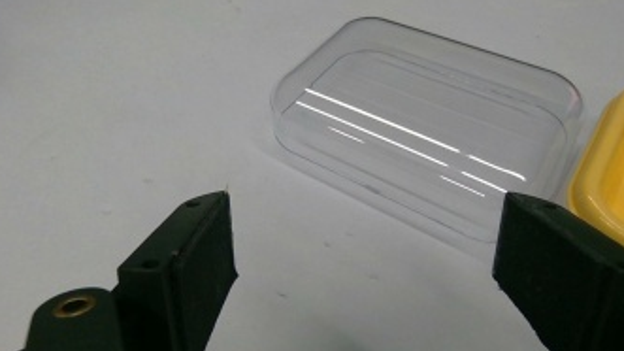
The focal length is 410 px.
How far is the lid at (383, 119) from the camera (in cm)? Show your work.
Real span ~ 14.9 cm
Edge pixels: (277, 86), (560, 175)
Span in the image = sqrt((560 - 277)**2 + (175 - 86)**2) = 297 px
Distance = focal length * real span / span in the image = 410 * 14.9 / 297 = 20.6 cm
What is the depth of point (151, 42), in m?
0.257
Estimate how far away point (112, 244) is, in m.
0.168
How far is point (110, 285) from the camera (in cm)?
15.7
